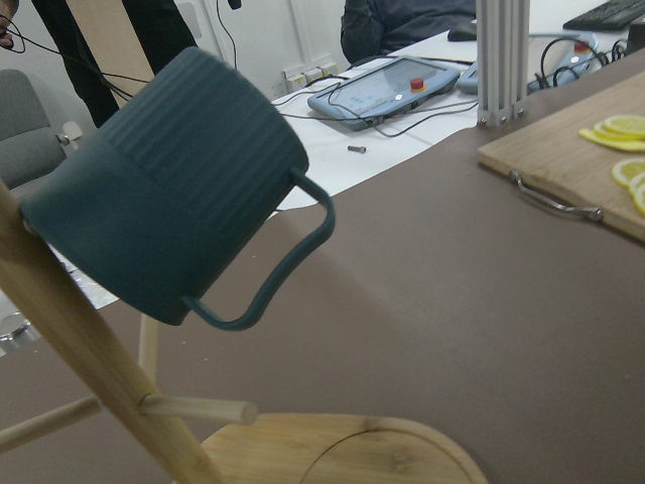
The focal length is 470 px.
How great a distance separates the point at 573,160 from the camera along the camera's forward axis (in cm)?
51.8

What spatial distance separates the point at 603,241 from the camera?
43.6 centimetres

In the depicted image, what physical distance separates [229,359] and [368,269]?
0.161m

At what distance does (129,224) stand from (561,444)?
0.965 ft

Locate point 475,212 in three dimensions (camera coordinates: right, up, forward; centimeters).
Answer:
(16.6, 3.6, 51.3)

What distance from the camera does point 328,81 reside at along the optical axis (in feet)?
4.017

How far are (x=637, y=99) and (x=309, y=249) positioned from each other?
0.605 meters

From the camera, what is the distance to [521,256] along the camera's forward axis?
0.444m

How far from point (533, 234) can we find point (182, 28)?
1.226 metres

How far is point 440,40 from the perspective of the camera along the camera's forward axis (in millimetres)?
1339

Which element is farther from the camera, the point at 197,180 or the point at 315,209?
the point at 315,209

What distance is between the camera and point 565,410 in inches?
12.56

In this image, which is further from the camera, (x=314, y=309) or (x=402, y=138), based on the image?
(x=402, y=138)

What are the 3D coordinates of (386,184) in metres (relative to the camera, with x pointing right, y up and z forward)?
(0.081, 0.077, 0.596)

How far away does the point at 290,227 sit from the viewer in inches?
22.08

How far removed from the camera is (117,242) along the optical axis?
17.1 centimetres

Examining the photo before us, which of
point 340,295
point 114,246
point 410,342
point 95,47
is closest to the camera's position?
point 114,246

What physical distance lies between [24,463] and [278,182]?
1.187ft

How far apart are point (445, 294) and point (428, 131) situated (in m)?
0.558

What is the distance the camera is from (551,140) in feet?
1.844

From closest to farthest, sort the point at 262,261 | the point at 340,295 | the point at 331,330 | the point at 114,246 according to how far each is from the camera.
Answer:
1. the point at 114,246
2. the point at 331,330
3. the point at 340,295
4. the point at 262,261

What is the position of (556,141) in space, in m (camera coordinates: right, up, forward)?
(0.278, 0.123, 0.557)

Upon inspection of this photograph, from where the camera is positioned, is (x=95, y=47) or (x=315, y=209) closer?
(x=315, y=209)
